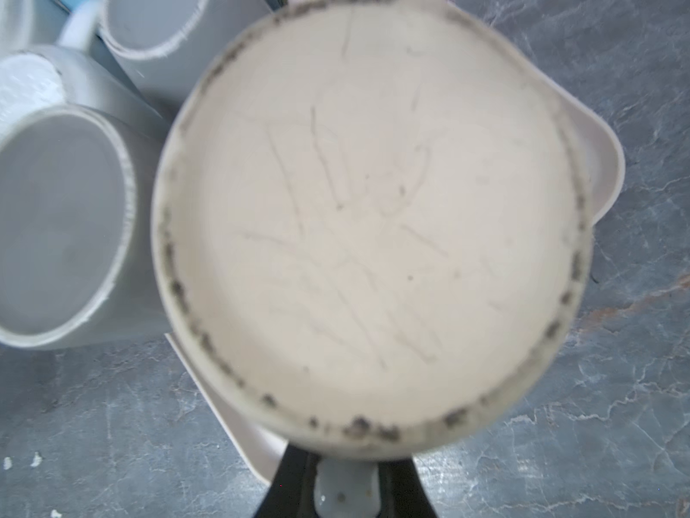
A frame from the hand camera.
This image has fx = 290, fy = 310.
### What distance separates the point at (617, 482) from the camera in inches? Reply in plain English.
I'd estimate 5.8 inches.

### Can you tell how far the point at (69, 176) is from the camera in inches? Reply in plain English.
I'd say 3.7 inches.

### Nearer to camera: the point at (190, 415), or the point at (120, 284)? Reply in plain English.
Should be the point at (120, 284).

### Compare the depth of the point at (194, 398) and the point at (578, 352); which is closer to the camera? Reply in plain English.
Closer: the point at (578, 352)

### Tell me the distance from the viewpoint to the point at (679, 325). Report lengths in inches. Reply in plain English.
Maybe 5.9 inches.

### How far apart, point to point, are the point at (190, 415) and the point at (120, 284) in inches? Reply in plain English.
Roughly 6.1 inches in a straight line.

